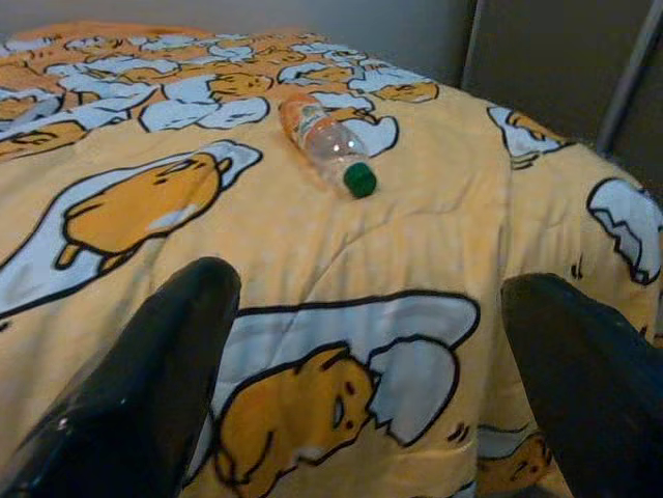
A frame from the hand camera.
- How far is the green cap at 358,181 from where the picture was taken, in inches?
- approximately 15.2 inches
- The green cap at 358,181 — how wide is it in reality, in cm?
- approximately 2.7 centimeters
